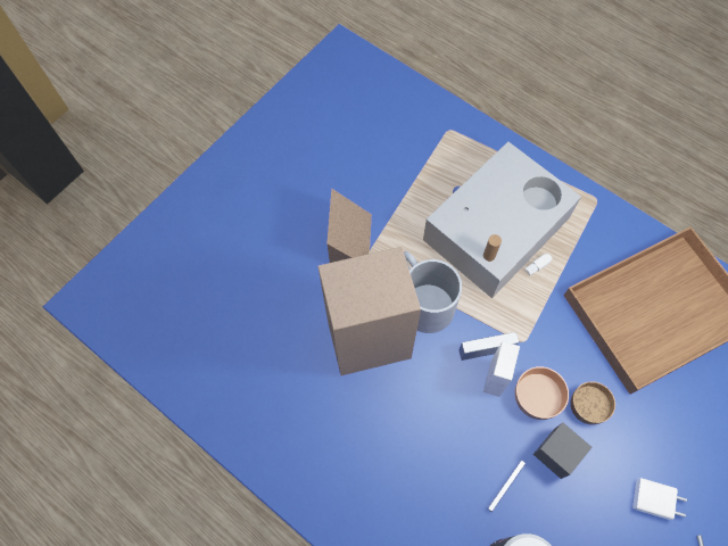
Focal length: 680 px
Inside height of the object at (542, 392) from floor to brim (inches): 0.9
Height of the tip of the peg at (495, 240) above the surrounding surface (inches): 1.9
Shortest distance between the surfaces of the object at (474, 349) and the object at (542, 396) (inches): 1.4
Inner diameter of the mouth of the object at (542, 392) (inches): 2.6
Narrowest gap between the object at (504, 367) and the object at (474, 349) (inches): 0.3
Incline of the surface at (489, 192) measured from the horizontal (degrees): 0
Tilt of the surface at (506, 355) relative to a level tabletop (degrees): 1
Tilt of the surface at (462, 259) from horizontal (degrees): 90
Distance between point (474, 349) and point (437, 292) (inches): 4.2
